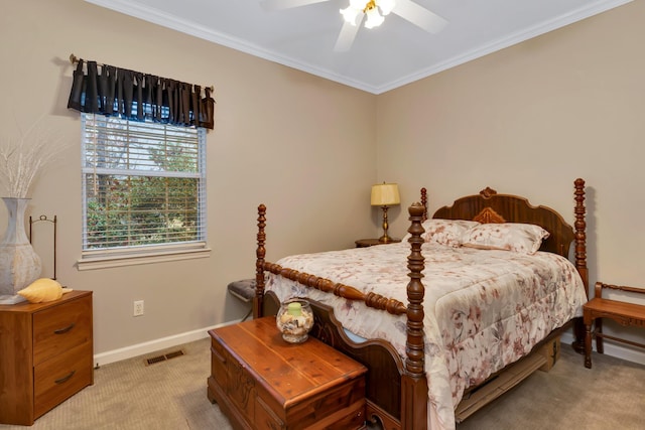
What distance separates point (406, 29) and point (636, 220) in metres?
2.39

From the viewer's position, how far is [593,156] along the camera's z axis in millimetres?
2689

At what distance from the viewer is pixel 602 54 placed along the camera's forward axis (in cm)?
264

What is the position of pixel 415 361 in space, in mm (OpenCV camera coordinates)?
(387, 606, 1372)

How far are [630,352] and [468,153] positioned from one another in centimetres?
213

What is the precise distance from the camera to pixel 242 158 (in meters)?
3.21

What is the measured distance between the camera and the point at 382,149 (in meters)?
4.39

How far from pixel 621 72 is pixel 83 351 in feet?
14.3

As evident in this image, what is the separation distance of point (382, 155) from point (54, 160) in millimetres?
3406

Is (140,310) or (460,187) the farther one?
(460,187)

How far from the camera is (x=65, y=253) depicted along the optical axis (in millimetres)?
2377

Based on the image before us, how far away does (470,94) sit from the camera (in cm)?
347

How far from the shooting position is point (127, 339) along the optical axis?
2629 mm

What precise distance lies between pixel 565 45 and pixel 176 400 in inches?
158

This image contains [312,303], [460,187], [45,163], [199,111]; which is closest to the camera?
[312,303]

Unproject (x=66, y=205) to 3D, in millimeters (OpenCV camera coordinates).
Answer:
(-1842, -65, 2375)

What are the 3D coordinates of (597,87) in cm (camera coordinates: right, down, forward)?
(222, -103, 267)

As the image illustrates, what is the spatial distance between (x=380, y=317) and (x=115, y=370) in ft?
6.82

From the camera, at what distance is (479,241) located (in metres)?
2.97

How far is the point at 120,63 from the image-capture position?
100 inches

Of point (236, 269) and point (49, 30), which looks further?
point (236, 269)

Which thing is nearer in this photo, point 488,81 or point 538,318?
point 538,318

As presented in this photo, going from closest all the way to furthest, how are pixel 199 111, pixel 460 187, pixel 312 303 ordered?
1. pixel 312 303
2. pixel 199 111
3. pixel 460 187
